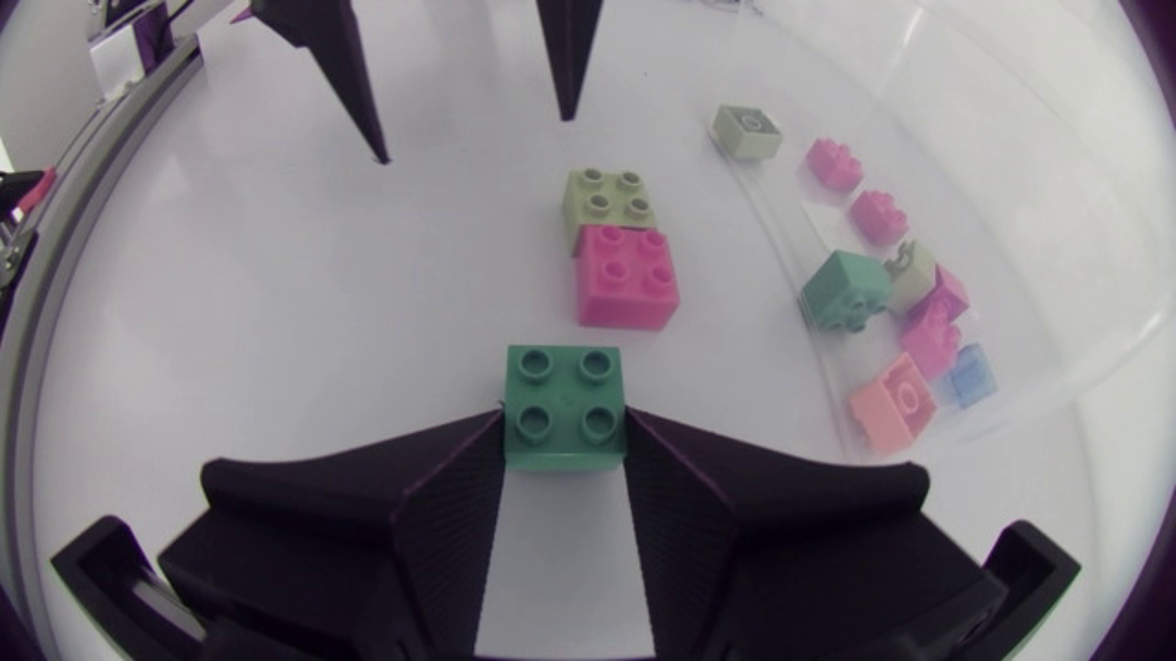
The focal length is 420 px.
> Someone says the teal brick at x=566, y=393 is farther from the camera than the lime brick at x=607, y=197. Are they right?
no
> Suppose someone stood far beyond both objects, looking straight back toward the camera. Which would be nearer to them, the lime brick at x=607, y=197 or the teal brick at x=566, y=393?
the lime brick
